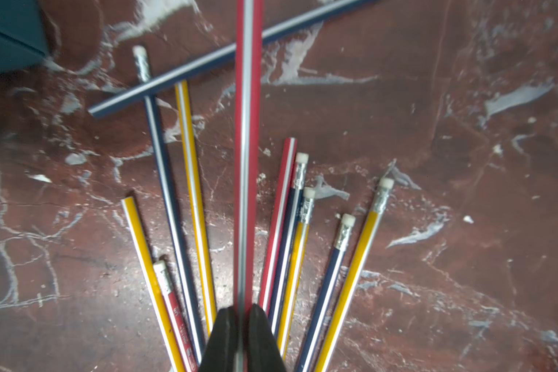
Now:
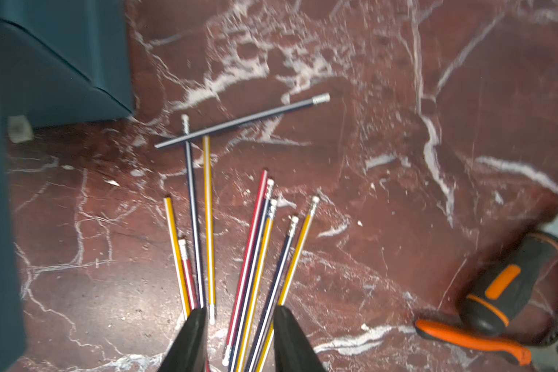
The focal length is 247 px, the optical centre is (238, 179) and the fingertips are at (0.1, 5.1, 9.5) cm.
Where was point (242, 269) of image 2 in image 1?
[260, 302]
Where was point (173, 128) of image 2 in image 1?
[122, 75]
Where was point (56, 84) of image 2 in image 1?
out of view
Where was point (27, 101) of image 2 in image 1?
out of view
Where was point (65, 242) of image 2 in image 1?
out of view
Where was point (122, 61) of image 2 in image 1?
out of view
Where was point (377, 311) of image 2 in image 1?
[491, 360]
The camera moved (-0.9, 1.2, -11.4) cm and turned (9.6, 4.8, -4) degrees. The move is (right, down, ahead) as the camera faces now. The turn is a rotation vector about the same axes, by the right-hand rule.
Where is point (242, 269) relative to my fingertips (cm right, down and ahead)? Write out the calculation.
Match in image 1: (260, 302)
Lens distortion: small
With the camera's turn undone = (260, 302) rotated by (-9.6, -4.8, 4) degrees = (229, 359)
Disparity in y = 359 - 269 = 90 px
Pixels from centre = 359 - 179 = 180 px
Depth = (focal length * move down - pixels from centre * move ahead) / disparity = (247 * 1.2 - 180 * (-11.4)) / 90 = (296.4 - (-2052)) / 90 = 2348.4 / 90 = 26.1 cm
Right of the camera: about 0.4 cm
Down from the camera: about 8.9 cm
From the fingertips = (right, down, depth) - fingertips = (0.4, 8.9, 26.1) - (0.1, 5.1, 9.5) = (0.3, 3.8, 16.6) cm
Would the fingertips close on that exact spot? no
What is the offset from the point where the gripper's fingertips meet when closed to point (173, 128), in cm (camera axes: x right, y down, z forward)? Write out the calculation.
Match in image 1: (122, 75)
Lens distortion: small
With the camera's turn undone = (122, 75) rotated by (-9.6, -4.8, 4) degrees = (109, 109)
Disparity in x = 109 - 173 = -64 px
Pixels from centre = 109 - 238 = -129 px
Depth = (focal length * move right - pixels from centre * move ahead) / disparity = (247 * (-0.9) - (-129) * (-11.4)) / (-64) = (-222.3 - 1470.6) / (-64) = -1692.9 / (-64) = 26.5 cm
Right of the camera: about -7.0 cm
Down from the camera: about -5.1 cm
From the fingertips = (right, down, depth) - fingertips = (-7.0, -5.1, 26.5) - (0.1, 5.1, 9.5) = (-7.1, -10.2, 17.0) cm
Would the fingertips close on that exact spot? no
